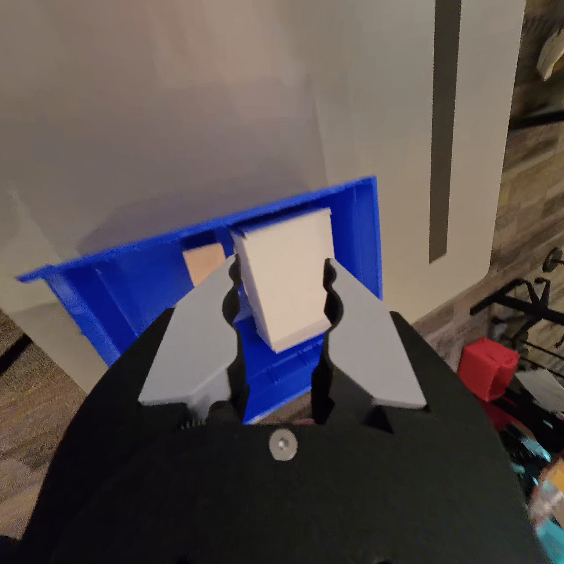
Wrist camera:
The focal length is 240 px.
Q: Of the shut white mailer box at 287,274 and the dark strip at 442,122, which has the smaller depth?
A: the shut white mailer box
Q: Report the depth value at the plain wooden cube at 204,263. [mm]
A: 247mm
Q: Which has more distance from the camera: the red block at 488,378 or point 142,50?
A: the red block at 488,378
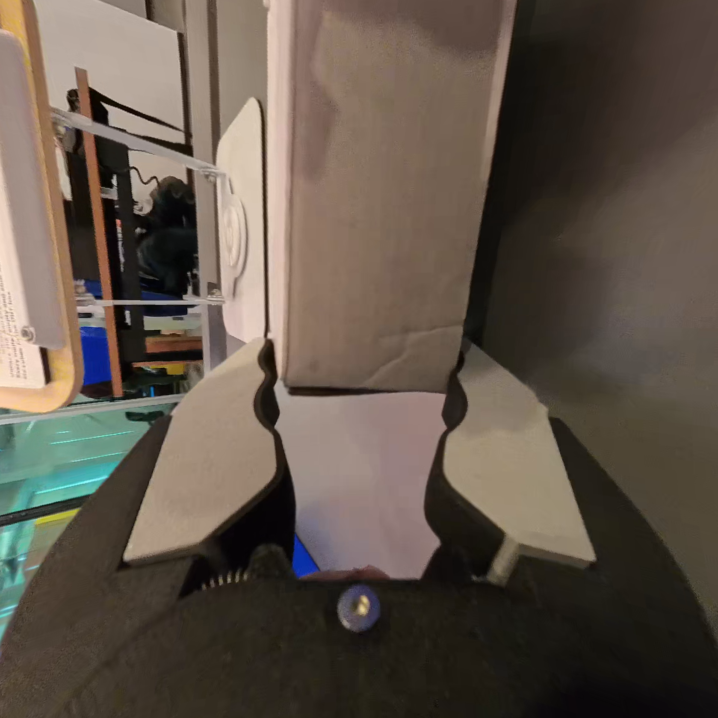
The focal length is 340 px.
Q: Of the printed sheet at 1,207 and point 397,663, which has the smaller depth?
A: point 397,663
Q: Report the depth value at point 359,408. [mm]
A: 213mm
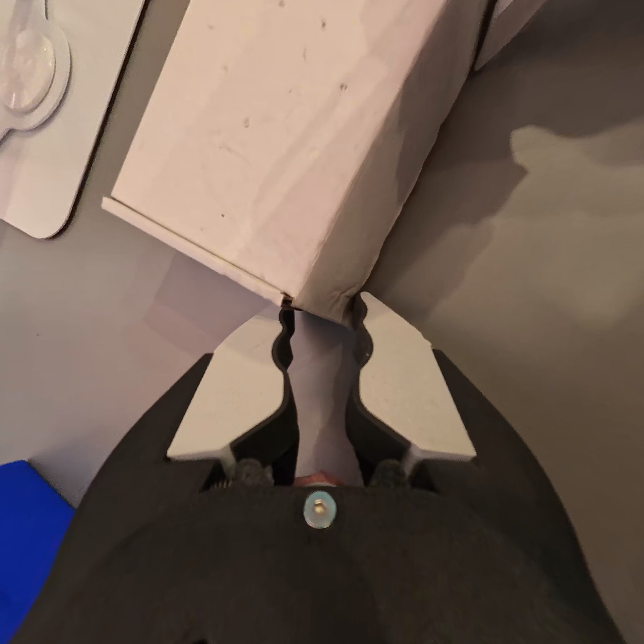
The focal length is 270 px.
Q: Of point 28,126 and point 237,220, which has the smaller depth?
A: point 237,220
Q: Report the depth value at point 206,394. [mm]
A: 76mm
